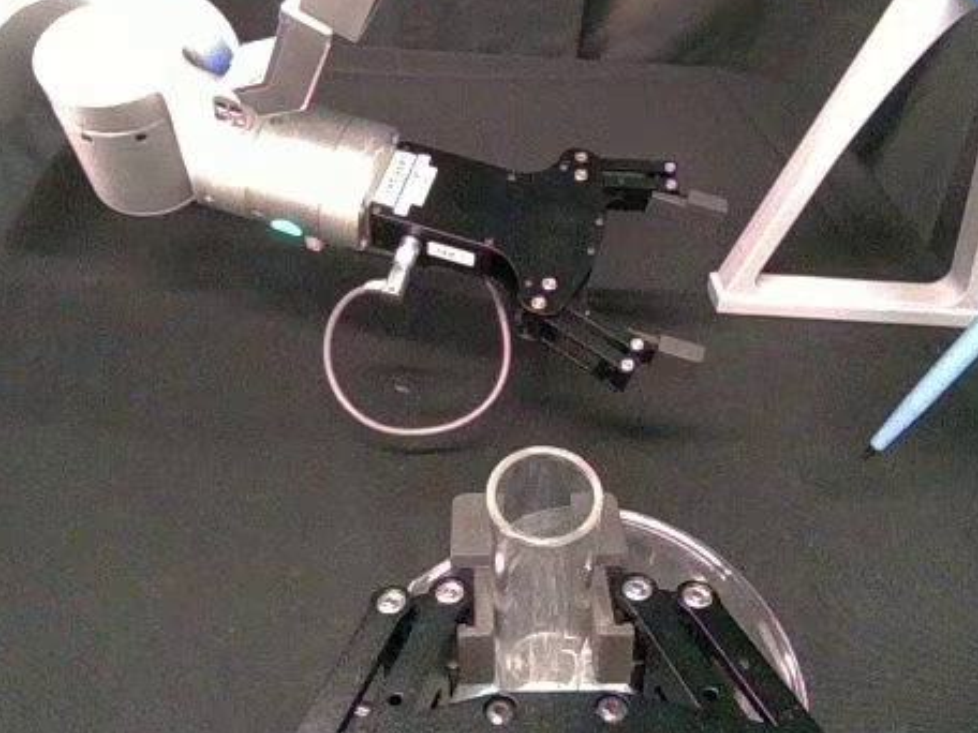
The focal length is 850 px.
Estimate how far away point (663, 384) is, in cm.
45.4
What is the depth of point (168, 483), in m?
0.38
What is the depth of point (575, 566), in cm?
14.2
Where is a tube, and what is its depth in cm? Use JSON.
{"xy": [545, 500], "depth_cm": 15.2}
